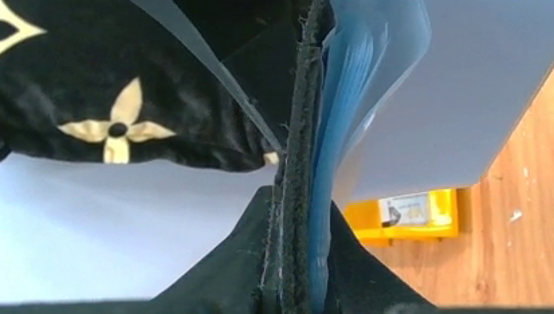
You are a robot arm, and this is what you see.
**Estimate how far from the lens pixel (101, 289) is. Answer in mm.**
roughly 832 millimeters

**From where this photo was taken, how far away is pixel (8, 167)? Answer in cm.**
roughly 81.3 centimeters

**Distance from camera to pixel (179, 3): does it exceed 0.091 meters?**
yes

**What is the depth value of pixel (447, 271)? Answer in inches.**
roughly 24.3 inches

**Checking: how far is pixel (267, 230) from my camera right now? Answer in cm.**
roughly 11.7 centimeters

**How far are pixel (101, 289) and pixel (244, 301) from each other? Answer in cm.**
roughly 80.4 centimeters

